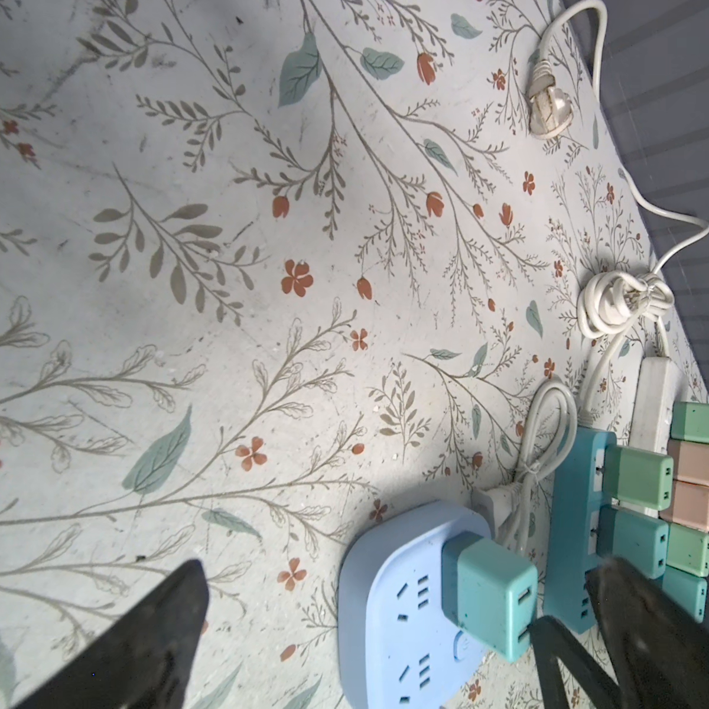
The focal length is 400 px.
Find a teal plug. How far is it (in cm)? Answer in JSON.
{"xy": [487, 577], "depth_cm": 19.7}
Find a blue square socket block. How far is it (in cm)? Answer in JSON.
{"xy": [409, 658], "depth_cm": 21.0}
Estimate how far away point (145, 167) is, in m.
0.152
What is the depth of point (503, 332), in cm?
29.9
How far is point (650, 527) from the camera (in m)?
0.318
